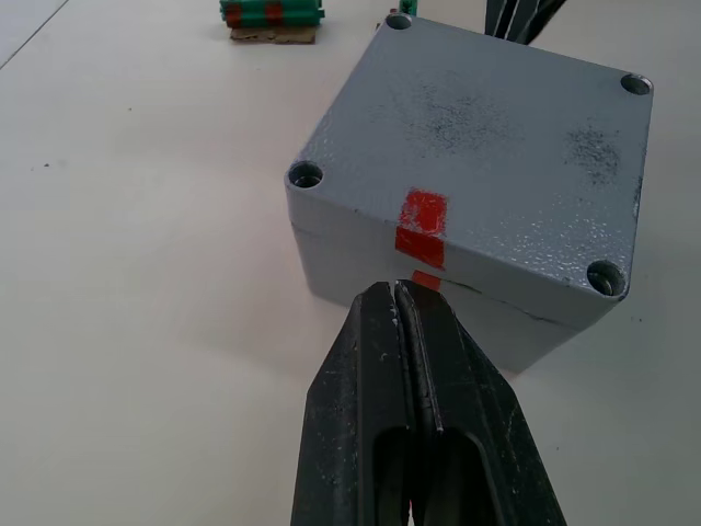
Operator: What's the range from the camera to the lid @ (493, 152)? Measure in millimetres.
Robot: around 92 mm
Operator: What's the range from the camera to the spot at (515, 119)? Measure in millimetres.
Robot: around 97 mm
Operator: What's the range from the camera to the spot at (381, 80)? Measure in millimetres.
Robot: around 103 mm
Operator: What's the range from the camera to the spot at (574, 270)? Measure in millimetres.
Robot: around 78 mm
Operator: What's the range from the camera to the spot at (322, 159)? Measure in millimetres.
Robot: around 89 mm
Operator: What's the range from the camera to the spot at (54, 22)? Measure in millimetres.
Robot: around 190 mm
